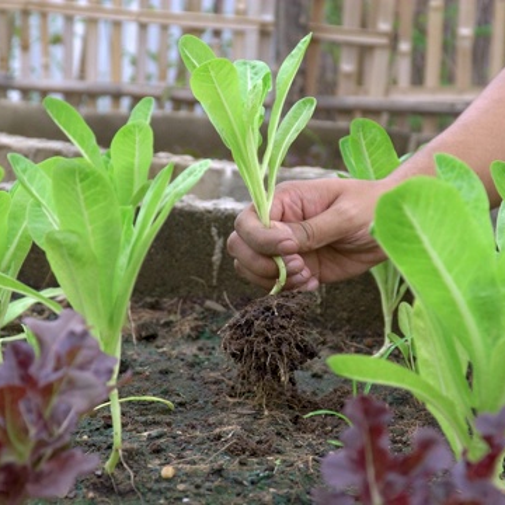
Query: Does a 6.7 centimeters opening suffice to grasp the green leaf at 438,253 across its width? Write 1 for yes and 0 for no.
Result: 1
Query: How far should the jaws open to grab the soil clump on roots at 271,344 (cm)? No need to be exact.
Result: roughly 6 centimeters
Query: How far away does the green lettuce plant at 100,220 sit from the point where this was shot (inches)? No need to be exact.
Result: roughly 32 inches
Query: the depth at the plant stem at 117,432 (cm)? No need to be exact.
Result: roughly 85 centimeters
